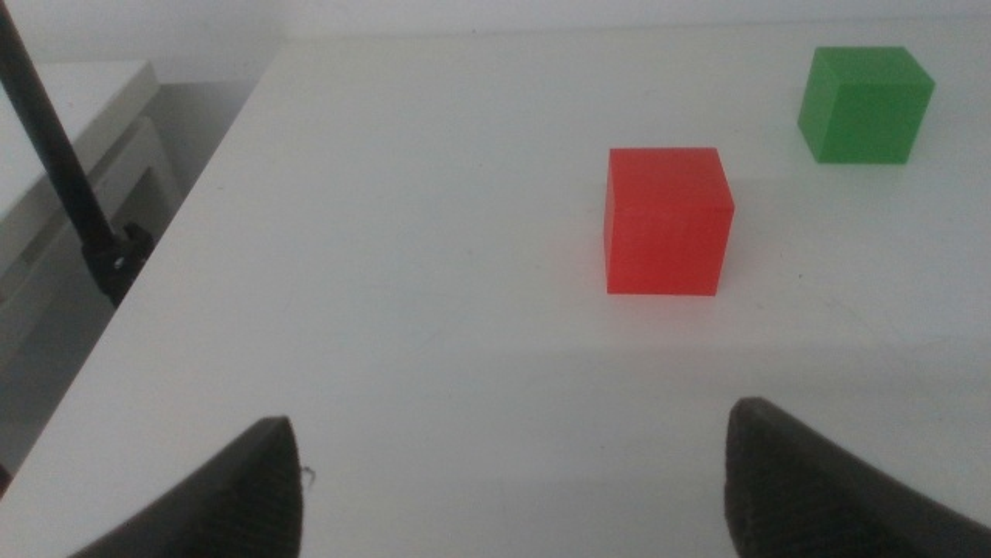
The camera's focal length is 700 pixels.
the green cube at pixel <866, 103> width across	3 inches
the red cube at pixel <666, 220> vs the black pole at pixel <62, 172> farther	The black pole
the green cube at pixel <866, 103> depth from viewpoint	15 inches
